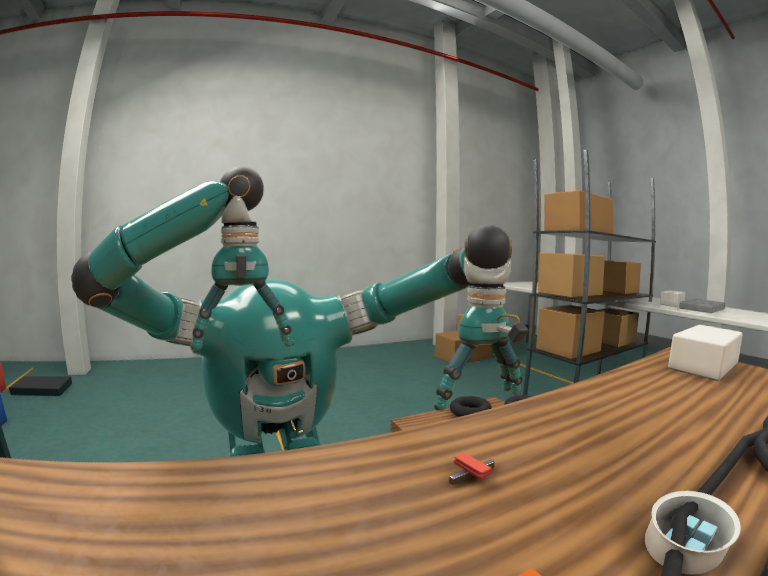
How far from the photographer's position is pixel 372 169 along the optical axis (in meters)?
4.674

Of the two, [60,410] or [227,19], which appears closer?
[60,410]

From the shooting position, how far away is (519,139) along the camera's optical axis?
5690mm

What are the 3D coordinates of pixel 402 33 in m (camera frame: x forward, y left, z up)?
(4.631, -0.269, 3.696)

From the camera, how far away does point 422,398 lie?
3.089 metres

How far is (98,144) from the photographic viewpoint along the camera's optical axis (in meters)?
3.220

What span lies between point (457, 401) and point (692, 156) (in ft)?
14.815

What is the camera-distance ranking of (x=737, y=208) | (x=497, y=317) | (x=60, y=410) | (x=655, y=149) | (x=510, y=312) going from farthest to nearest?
1. (x=510, y=312)
2. (x=655, y=149)
3. (x=737, y=208)
4. (x=60, y=410)
5. (x=497, y=317)

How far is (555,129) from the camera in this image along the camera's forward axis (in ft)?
16.073

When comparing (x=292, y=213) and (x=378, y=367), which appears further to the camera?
(x=292, y=213)

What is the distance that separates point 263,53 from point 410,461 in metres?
4.828

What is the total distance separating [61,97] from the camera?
2.893 metres

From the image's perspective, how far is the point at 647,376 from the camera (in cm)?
103.1

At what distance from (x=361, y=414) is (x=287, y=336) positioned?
2.349 m

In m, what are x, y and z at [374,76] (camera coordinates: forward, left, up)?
(4.539, 0.128, 2.842)

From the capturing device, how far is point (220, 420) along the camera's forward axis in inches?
36.83

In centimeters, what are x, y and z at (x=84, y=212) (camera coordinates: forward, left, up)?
(325.1, 335.8, 84.6)

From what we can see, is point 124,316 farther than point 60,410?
No

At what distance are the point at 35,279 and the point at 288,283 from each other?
4.286m

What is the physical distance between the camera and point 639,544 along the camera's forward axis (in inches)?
14.00

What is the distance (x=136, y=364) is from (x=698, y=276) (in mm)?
6903

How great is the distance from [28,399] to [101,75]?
361.1 centimetres

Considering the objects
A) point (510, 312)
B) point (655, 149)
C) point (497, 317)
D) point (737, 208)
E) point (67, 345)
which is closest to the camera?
point (497, 317)
